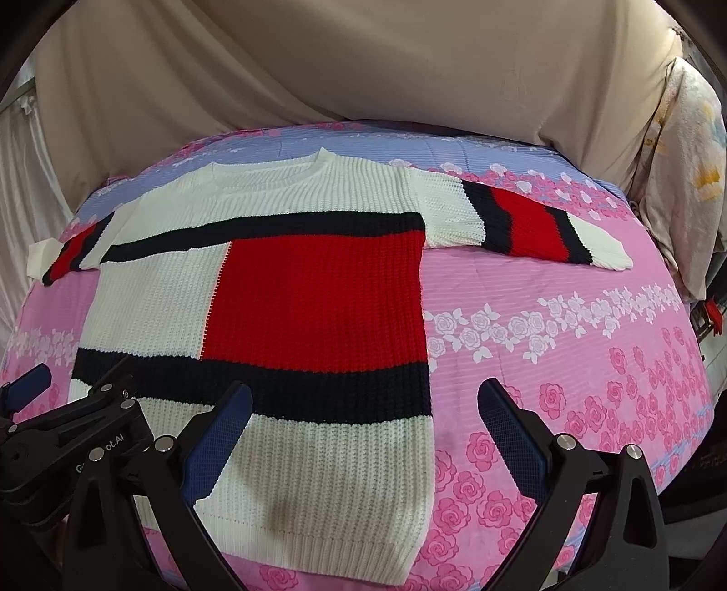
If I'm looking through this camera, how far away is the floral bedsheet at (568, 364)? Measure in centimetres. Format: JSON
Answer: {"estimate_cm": 24.7}
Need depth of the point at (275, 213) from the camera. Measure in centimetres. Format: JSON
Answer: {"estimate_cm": 37.7}
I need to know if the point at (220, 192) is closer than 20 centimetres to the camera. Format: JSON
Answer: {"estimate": false}
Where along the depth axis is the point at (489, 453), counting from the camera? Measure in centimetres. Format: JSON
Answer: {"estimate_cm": 20.2}
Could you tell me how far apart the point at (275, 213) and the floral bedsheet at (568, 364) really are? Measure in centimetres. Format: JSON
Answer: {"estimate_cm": 42.6}
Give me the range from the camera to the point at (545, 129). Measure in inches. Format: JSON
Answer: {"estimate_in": 18.7}
